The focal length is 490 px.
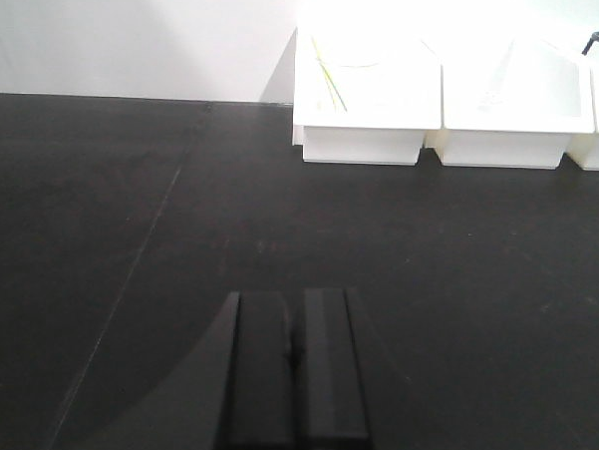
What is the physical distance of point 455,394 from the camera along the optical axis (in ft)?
0.991

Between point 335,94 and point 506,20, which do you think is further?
point 506,20

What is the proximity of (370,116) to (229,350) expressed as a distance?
1.486 feet

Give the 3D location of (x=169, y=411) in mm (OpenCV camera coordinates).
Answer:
(-19, 27, 73)

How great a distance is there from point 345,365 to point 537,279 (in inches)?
14.10

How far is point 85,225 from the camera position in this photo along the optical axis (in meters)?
0.438

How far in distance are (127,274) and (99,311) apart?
1.64 inches

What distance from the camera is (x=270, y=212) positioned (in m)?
0.468

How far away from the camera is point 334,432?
72mm

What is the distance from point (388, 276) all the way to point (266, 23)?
17.39 inches

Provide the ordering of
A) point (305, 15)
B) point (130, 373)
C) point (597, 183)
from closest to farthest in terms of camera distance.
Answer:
point (130, 373), point (597, 183), point (305, 15)

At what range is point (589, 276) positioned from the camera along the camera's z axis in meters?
0.402

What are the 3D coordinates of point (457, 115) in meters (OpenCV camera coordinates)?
(0.165, -0.115, 0.516)

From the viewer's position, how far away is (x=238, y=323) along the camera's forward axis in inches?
3.92

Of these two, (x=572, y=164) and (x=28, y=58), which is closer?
(x=572, y=164)

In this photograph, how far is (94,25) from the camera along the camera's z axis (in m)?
0.671

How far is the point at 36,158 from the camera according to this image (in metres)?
0.548

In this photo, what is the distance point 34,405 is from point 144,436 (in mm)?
263

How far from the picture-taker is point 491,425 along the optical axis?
0.285m

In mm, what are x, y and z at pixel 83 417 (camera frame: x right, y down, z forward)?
(-120, 107, 279)

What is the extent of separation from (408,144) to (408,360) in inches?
11.15

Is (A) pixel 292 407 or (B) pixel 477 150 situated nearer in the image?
(A) pixel 292 407

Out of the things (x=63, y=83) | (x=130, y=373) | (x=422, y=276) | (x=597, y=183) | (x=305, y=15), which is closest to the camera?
(x=130, y=373)
